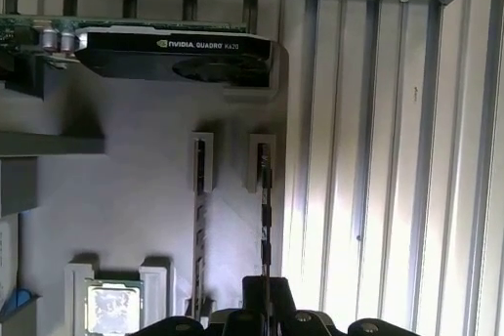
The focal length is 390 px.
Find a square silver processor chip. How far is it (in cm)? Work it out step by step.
Location: (113, 302)
Edge pixels: (86, 308), (140, 310)
Size in the image = √((140 − 86)² + (310 − 308)²) = 54 px
Actual size ≈ 3.4 cm
Depth = focal length × actual size / size in the image = 390 × 3.4 / 54 = 24.6 cm
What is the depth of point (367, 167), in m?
0.252
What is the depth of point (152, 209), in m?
0.249
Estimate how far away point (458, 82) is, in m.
0.250
